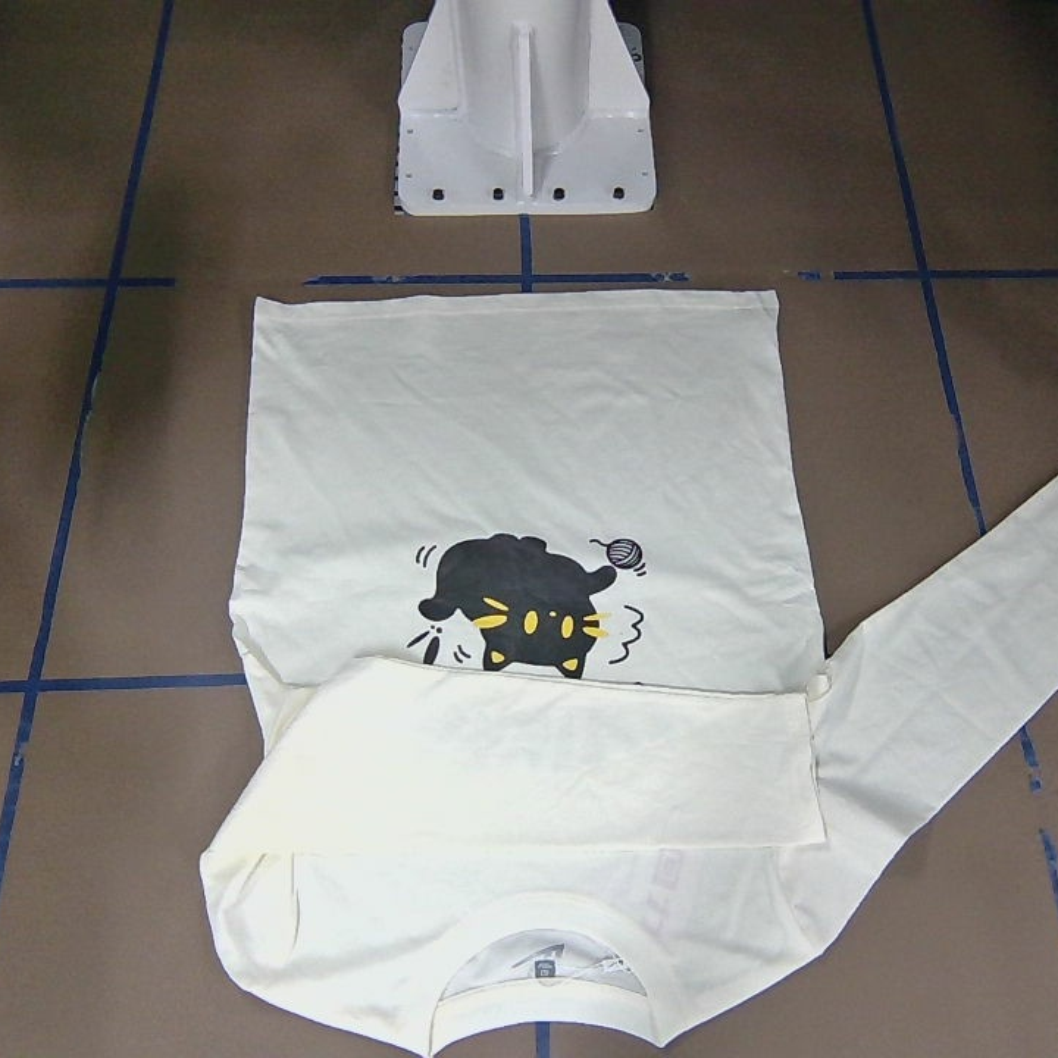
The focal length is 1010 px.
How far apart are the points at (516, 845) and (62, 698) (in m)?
0.381
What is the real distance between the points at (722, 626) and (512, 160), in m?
0.526
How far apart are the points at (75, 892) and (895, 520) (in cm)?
72.4
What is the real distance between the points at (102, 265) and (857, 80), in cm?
82.1
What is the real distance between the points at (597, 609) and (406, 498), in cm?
19.5
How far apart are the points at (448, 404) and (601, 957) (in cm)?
48.9
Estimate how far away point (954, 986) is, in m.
0.748
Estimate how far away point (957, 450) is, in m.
0.938
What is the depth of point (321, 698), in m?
0.784
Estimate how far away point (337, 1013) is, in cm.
71.8
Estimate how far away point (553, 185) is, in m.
1.023
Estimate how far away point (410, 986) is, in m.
0.726
